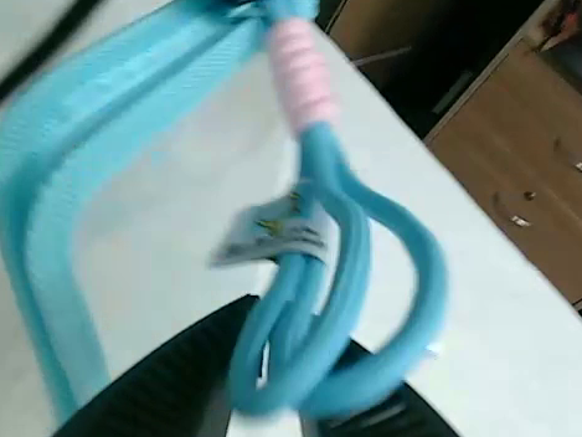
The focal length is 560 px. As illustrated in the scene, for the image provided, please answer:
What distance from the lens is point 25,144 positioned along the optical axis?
0.12 m

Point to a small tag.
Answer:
(272, 231)

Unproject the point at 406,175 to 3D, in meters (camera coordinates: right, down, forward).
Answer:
(0.104, -0.039, 0.504)

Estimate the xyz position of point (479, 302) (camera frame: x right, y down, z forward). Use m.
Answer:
(0.151, 0.067, 0.445)

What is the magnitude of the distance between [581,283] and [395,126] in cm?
103.1

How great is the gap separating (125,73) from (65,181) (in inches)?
1.12

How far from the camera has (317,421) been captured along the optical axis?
0.10m

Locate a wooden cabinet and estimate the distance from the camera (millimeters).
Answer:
[537,169], 1307 millimeters

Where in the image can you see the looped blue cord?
[390,243]

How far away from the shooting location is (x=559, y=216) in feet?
4.33

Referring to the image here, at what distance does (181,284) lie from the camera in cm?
33.3

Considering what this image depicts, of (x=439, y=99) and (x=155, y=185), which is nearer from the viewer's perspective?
(x=155, y=185)

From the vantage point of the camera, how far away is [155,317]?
315mm

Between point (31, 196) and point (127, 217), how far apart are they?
22.5 centimetres

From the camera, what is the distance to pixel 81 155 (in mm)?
124

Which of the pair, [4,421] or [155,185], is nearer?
[4,421]

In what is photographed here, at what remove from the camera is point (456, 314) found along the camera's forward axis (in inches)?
16.72

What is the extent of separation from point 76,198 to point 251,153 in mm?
305

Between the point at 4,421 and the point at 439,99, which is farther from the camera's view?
the point at 439,99

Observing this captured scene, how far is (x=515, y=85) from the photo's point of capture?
1.26 m
